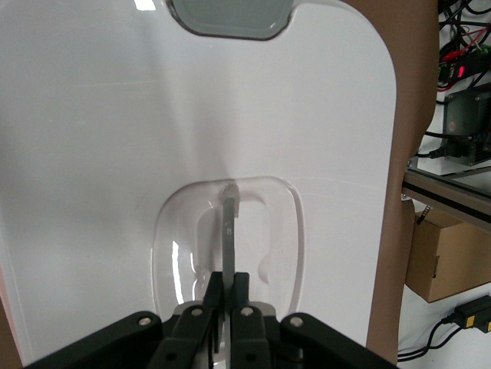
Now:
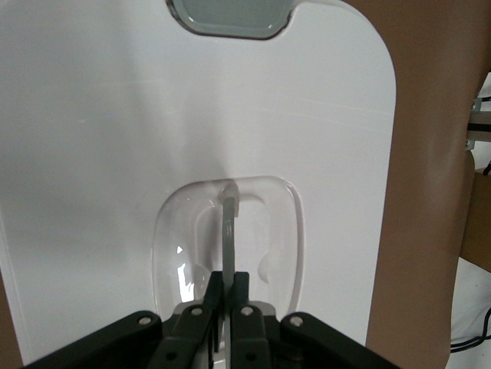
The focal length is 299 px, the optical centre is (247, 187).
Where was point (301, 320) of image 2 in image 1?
on the gripper
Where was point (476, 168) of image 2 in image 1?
[416, 211]
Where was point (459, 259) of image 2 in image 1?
[404, 286]
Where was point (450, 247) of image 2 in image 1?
[395, 278]
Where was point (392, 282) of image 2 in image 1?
hidden
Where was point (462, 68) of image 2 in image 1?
[398, 135]
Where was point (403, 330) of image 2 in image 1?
hidden
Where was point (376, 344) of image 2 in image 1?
hidden
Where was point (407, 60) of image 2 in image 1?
hidden
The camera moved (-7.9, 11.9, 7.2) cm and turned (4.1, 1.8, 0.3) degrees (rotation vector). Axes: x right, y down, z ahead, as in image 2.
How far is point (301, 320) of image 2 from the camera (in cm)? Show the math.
Match in image 1: it moves with the camera, so can't triangulate
Depth by eye ≈ 11.0 cm
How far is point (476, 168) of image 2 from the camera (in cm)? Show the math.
Match in image 1: (416, 211)
Lens distortion: small
Without the rotation = (416, 211) rotated by (-4.1, -1.8, -0.3) degrees = (405, 231)
Disparity in x = 405 - 476 = -71 px
Pixels from centre = 405 - 247 = 158 px
Depth = (focal length * move right - pixels from centre * move ahead) / disparity = (299 * (-7.9) - 158 * 7.2) / (-71) = (-2362.1 - 1137.6) / (-71) = -3499.7 / (-71) = 49.3 cm
